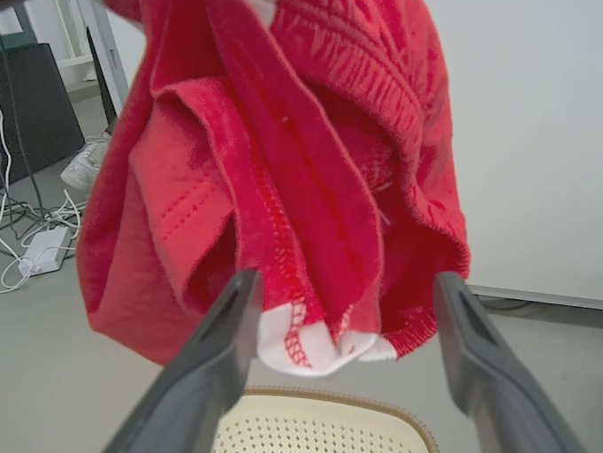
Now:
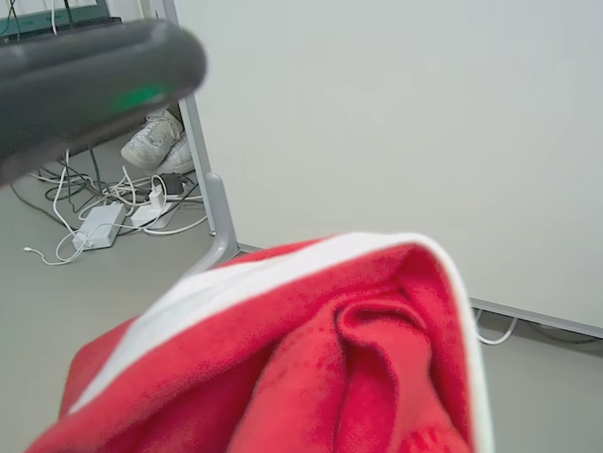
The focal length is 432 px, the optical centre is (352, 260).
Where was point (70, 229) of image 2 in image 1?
[15, 256]
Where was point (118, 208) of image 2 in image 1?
[62, 231]
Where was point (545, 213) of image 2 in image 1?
[468, 193]
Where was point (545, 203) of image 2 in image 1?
[467, 184]
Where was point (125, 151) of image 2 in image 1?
[65, 175]
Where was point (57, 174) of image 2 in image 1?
out of view
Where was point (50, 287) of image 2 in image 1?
[0, 315]
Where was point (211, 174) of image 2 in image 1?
hidden
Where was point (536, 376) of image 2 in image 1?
hidden
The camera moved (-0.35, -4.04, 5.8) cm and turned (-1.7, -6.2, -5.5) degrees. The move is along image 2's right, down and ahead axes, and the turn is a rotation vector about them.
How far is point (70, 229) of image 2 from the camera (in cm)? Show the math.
Match in image 1: (15, 256)
Lens distortion: too large to triangulate
Estimated depth ≈ 119.3 cm
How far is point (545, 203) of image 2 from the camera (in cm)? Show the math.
Match in image 1: (467, 184)
Lens distortion: small
Without the rotation = (467, 184) rotated by (1.7, 6.2, 5.5) degrees = (527, 182)
Disparity in y = 182 − 203 = -21 px
Pixels from centre = 182 − 260 = -78 px
Depth = (focal length × move down − pixels from centre × move ahead) / disparity = (432 × (-4.04) − (-78) × 5.8) / (-21) = (-1745.28 − (-452.4)) / (-21) = -1292.88 / (-21) = 61.6 cm
